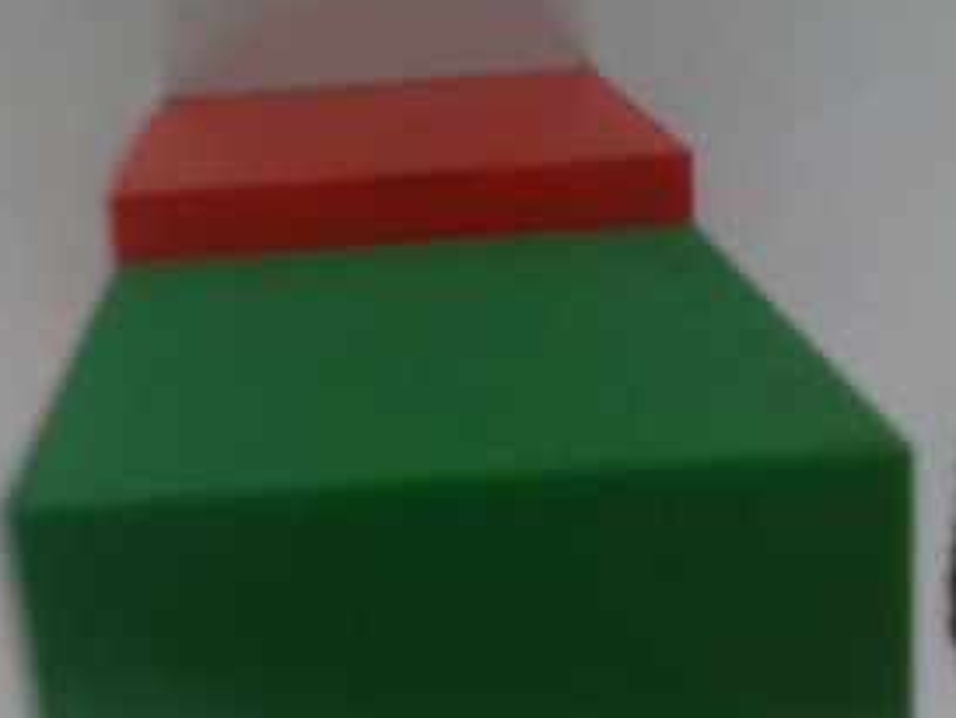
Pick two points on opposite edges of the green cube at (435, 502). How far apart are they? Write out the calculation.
Physical size ~ 5.6 cm
Edge pixels: (12, 502), (908, 502)
Size in pixels = 908 - 12 = 896 px
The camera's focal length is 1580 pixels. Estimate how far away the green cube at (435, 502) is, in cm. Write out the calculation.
Distance = focal length * physical size / size in pixels = 1580 * 5.6 / 896 = 9.9 cm
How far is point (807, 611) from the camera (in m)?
0.098
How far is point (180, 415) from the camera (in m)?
0.105
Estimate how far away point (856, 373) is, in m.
0.189
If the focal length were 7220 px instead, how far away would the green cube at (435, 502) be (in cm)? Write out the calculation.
Distance = focal length * physical size / size in pixels = 7220 * 5.6 / 896 = 45.1 cm
